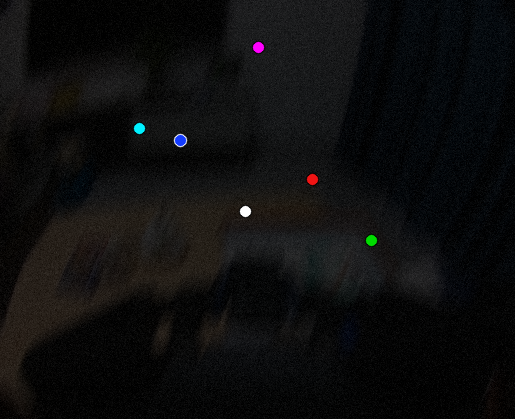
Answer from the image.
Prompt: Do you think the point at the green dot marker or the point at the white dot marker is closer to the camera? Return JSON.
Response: {"value": "point at the green dot marker"}

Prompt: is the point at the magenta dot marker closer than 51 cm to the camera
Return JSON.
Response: {"value": false}

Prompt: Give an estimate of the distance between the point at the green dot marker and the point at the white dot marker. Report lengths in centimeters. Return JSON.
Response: {"value_cm": 23.2}

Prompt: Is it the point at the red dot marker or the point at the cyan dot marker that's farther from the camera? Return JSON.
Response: {"value": "point at the red dot marker"}

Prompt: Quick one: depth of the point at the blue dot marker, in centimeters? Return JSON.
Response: {"value_cm": 113.4}

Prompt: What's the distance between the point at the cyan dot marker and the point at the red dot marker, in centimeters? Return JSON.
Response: {"value_cm": 103.3}

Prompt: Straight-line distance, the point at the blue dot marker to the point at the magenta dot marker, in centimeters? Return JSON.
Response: {"value_cm": 79.8}

